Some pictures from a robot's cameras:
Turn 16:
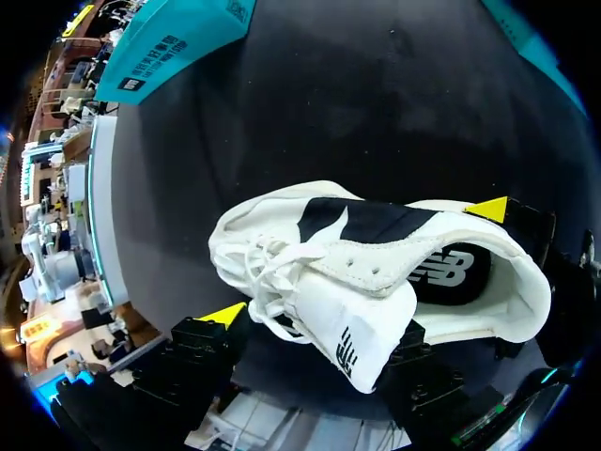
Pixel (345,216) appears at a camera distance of 4.9in.
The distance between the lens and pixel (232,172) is 8.9in.
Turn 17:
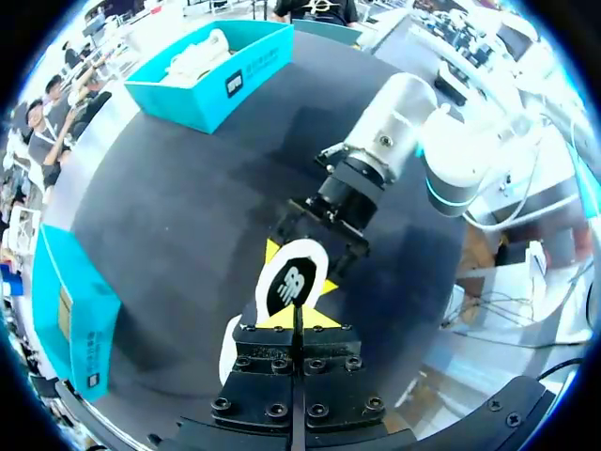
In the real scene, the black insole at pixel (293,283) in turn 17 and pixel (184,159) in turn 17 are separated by 13.0in, point to point.
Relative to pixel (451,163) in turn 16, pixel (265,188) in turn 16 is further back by 3.0in.
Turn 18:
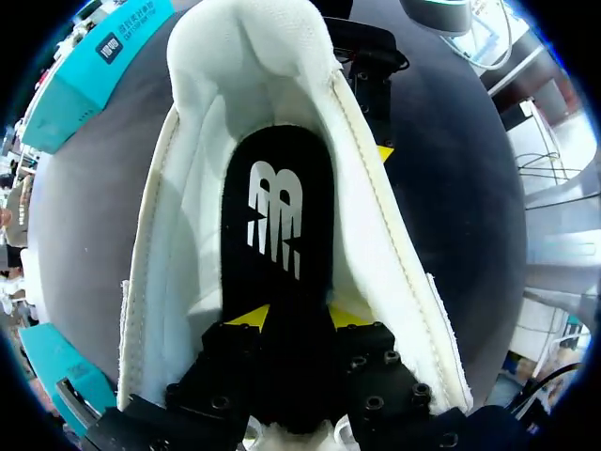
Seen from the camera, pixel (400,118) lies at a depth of 5.8in.
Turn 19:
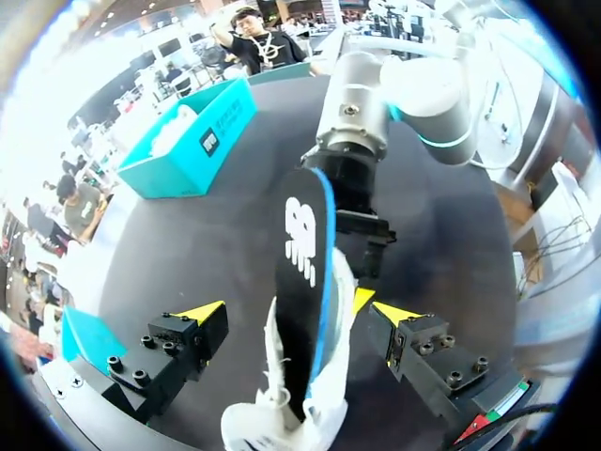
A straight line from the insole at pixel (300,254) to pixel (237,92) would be 20.9in long.
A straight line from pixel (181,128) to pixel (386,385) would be 29.4in long.
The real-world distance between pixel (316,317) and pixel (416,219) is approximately 9.7in.
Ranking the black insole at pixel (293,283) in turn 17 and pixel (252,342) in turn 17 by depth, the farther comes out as the black insole at pixel (293,283) in turn 17.
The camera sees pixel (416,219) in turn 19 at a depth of 11.1in.
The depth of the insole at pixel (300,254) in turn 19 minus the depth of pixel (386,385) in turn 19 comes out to -1.6in.
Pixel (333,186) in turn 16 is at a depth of 6.9in.
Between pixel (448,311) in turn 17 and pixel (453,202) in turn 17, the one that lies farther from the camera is pixel (448,311) in turn 17.
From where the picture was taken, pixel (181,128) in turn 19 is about 18.3in away.
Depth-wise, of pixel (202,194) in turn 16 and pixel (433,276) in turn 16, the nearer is pixel (433,276) in turn 16.
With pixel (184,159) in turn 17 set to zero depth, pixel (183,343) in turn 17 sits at -2.8in.
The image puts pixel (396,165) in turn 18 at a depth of 5.7in.
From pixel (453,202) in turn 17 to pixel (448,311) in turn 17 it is 34.7in.
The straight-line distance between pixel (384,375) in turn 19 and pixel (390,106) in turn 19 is 14.0in.
